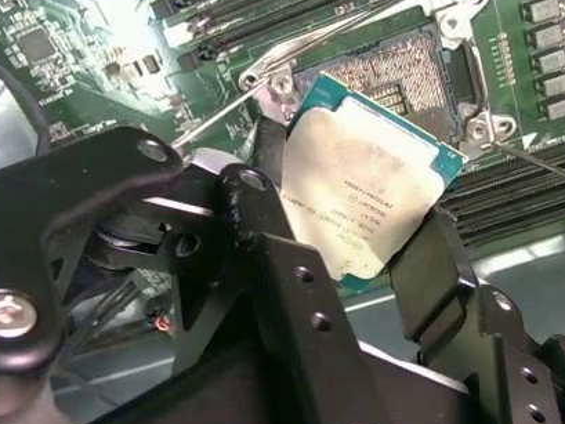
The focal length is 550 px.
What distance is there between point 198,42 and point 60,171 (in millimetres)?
141

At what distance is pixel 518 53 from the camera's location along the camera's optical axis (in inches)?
8.58

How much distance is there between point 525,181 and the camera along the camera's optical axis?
24.3cm

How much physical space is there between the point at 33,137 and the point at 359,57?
6.15 inches

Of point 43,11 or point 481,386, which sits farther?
point 43,11

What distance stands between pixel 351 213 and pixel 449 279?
3.3 cm

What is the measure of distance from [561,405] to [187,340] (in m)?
0.074

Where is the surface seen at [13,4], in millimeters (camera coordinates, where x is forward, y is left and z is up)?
(221, 106, 82)

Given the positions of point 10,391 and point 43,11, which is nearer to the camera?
point 10,391

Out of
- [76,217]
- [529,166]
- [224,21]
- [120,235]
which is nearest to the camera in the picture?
[76,217]

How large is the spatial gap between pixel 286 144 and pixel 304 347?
0.077m

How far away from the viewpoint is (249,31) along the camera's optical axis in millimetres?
219

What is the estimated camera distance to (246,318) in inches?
3.57

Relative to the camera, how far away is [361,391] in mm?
69

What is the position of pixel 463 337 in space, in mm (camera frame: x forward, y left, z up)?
(109, -37, -26)

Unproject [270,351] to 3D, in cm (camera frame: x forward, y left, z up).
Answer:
(7.5, 0.2, -1.9)

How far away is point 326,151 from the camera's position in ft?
0.457

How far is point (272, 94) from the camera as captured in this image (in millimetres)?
225

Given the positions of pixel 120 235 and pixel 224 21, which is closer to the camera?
pixel 120 235

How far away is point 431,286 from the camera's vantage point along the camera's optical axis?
132 mm

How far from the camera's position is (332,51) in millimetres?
220

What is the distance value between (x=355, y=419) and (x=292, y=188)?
86 millimetres

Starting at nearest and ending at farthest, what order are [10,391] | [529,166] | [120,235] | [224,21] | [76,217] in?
[10,391] → [76,217] → [120,235] → [224,21] → [529,166]
